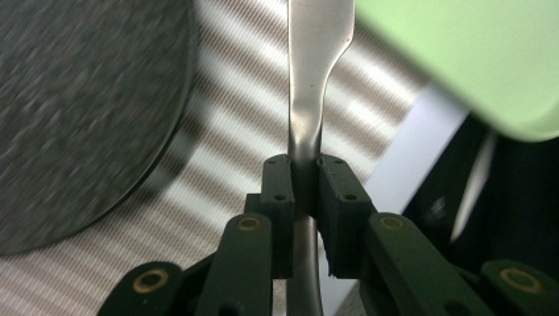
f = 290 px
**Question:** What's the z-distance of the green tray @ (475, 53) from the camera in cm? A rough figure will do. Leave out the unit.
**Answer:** 16

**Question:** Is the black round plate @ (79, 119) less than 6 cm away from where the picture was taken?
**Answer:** no

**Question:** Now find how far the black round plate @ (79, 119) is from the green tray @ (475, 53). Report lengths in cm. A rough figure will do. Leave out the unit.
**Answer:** 22

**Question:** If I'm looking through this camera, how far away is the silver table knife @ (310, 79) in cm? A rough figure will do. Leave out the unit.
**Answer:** 9

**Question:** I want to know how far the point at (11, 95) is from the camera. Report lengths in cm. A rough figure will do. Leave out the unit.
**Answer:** 15

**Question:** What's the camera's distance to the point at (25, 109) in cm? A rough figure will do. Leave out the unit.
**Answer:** 15

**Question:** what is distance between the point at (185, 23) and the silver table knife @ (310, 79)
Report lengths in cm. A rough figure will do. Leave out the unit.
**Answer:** 8

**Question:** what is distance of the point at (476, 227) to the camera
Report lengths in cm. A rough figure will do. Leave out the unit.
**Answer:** 17

